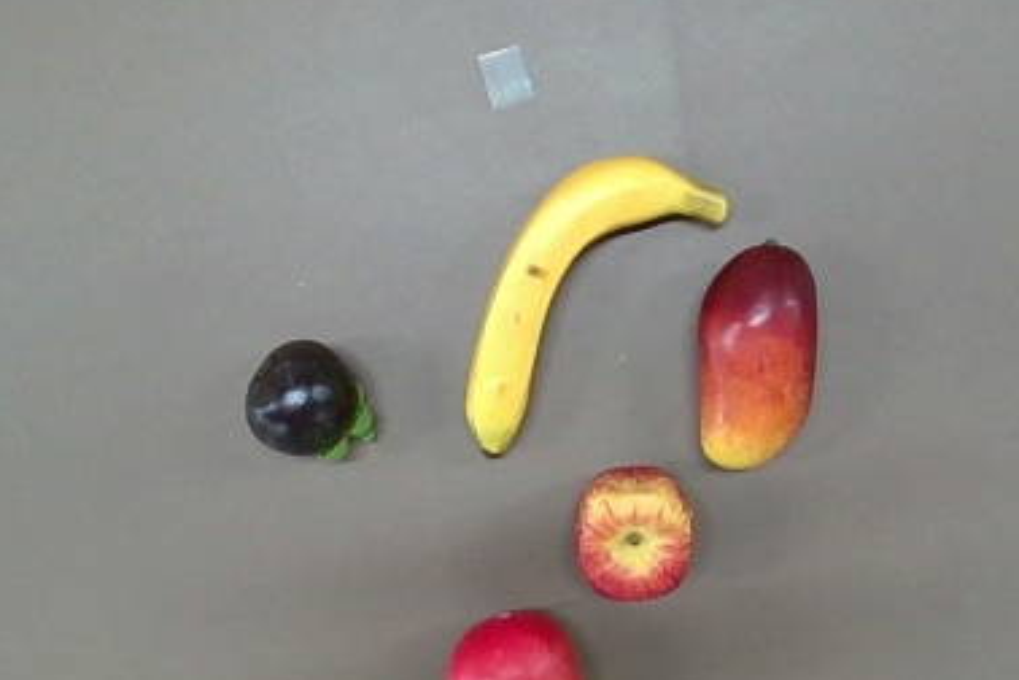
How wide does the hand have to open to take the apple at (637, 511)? 6.1 cm.
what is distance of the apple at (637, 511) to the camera 55.1 cm.
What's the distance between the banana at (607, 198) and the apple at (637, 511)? 16.5 cm.
